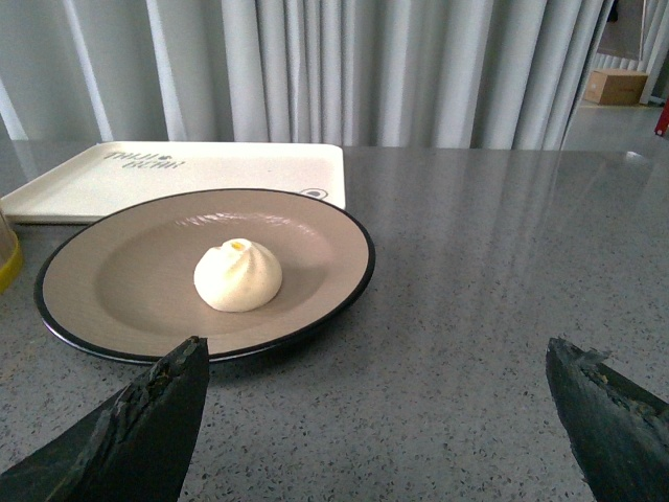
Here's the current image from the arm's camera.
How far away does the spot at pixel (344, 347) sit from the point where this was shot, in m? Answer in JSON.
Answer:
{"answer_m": 0.282}
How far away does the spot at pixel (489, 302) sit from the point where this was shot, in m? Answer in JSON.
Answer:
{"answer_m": 0.329}
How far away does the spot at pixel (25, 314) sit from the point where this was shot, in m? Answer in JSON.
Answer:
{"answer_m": 0.309}
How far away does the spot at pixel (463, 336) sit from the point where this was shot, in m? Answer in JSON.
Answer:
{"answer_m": 0.293}
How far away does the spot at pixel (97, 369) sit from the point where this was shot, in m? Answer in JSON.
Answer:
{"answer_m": 0.260}
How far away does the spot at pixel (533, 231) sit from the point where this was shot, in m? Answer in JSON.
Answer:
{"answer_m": 0.440}
